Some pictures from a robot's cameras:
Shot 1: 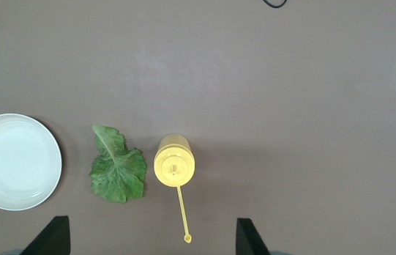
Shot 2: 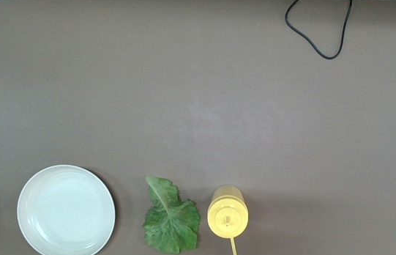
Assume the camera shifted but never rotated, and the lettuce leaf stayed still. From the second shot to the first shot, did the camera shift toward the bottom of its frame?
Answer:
yes
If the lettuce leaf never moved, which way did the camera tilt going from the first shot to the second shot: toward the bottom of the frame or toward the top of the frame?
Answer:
toward the top of the frame
